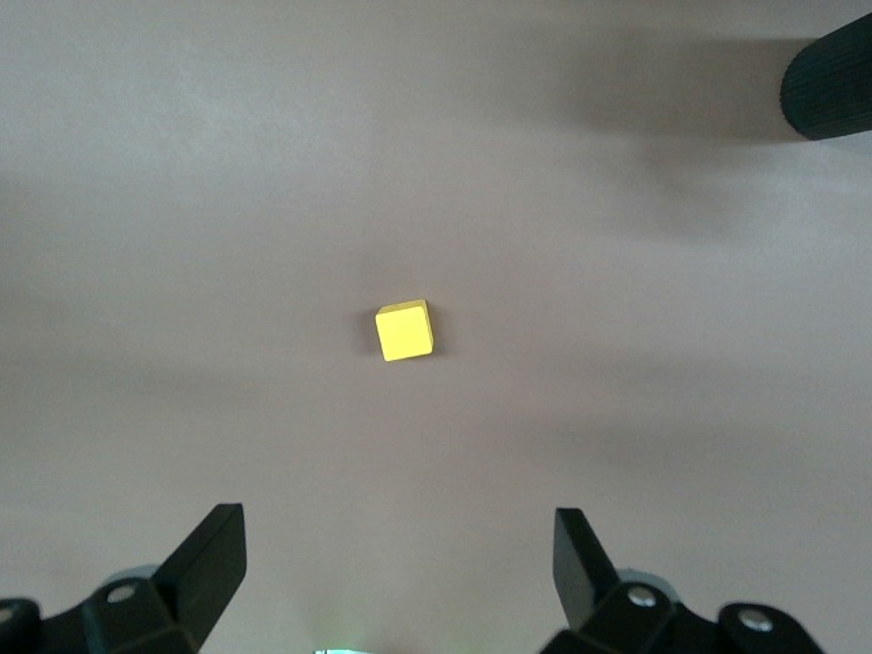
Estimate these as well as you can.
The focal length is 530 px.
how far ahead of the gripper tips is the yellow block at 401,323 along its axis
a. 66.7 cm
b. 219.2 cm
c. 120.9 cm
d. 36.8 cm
d. 36.8 cm
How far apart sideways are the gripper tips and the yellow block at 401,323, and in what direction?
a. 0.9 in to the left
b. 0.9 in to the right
a. 0.9 in to the left
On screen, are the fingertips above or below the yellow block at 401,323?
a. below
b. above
a. below
